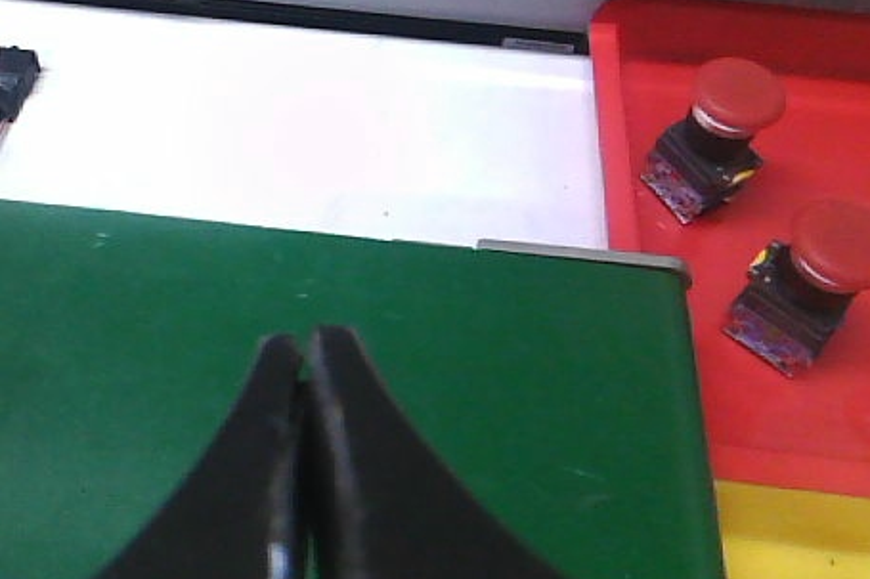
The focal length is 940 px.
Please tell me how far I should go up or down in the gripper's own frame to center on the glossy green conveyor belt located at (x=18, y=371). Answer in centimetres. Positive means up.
-11.3

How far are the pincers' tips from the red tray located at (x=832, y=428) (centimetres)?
35.0

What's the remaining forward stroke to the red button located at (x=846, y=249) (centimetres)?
21.5

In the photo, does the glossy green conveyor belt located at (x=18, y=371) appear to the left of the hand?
yep

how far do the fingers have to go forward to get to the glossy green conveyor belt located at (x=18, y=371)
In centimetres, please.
17.7

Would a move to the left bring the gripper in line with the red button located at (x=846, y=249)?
nope

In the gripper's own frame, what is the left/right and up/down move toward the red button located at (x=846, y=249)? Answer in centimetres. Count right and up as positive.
(19.5, -8.5)

